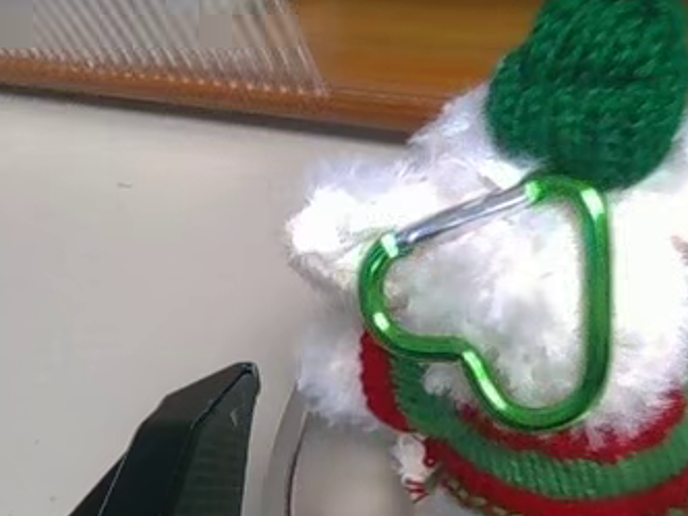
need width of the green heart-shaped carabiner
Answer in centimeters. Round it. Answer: 4 cm.
